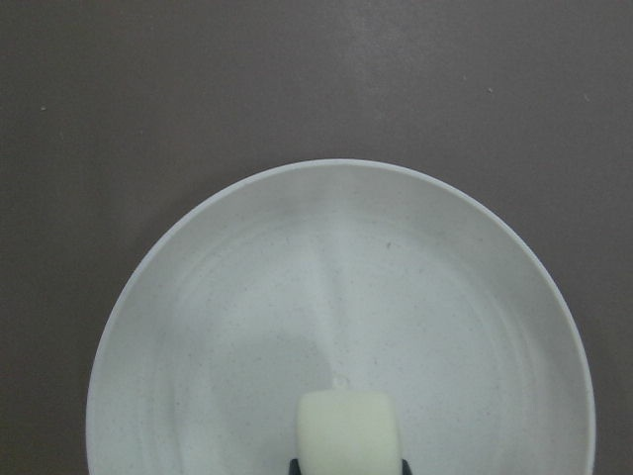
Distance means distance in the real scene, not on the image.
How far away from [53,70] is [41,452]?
0.176 meters

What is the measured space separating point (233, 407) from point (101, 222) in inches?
4.05

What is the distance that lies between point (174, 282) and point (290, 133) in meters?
0.091

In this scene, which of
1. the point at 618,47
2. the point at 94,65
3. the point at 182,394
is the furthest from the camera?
the point at 618,47

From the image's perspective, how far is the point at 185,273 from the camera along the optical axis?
19.4 cm

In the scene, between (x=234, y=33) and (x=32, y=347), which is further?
(x=234, y=33)

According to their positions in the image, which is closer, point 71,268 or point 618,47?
point 71,268

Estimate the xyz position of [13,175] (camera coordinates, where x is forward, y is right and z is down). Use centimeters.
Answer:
(21.3, -14.1, -3.0)

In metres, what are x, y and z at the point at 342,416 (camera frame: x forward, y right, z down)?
(0.133, 0.007, 0.051)

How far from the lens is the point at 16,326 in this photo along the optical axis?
20.0cm

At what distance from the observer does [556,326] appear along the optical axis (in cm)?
19.3

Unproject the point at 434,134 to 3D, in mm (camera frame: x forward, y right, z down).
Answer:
(230, 59, -53)

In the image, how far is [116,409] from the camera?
0.176 metres

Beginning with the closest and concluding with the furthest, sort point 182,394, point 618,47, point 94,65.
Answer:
point 182,394 < point 94,65 < point 618,47

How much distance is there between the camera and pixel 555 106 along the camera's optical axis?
23.8 cm

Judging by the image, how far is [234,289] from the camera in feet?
0.662

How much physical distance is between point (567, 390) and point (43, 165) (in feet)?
0.829

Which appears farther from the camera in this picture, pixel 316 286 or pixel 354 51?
pixel 354 51

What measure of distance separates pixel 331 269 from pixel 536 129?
0.129 metres

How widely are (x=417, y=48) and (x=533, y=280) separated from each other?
0.130 metres

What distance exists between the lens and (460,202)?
0.648 feet

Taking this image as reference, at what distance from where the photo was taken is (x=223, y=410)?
195mm

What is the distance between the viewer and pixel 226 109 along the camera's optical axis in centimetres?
22.6
